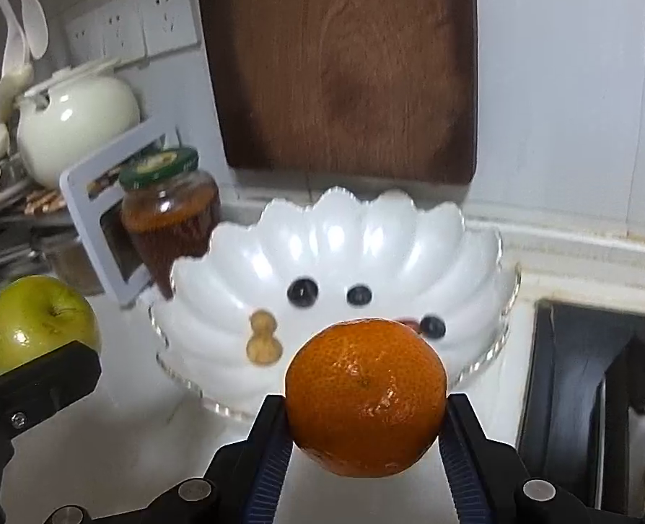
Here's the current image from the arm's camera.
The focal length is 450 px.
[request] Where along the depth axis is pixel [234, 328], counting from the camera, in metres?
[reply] 0.386 m
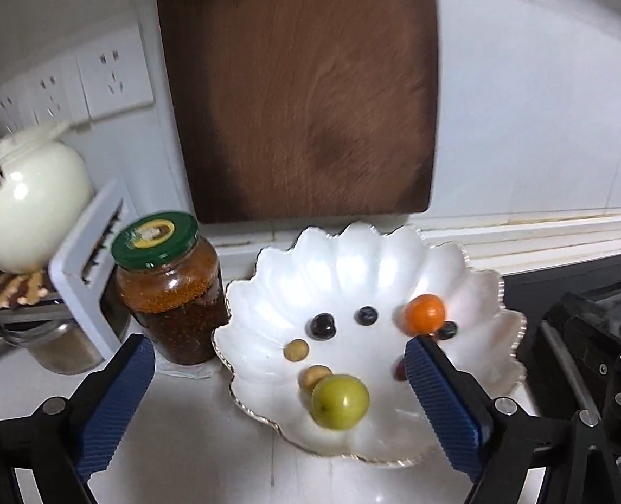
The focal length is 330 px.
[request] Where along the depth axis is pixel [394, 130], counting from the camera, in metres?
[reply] 0.314 m
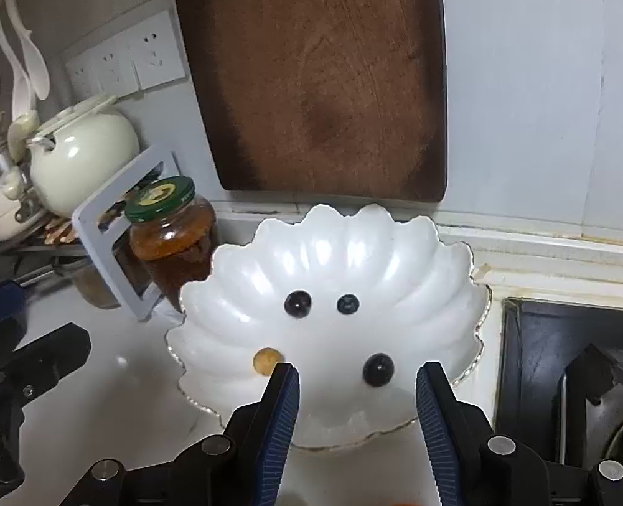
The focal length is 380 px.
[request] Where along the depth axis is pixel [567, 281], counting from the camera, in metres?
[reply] 0.354 m
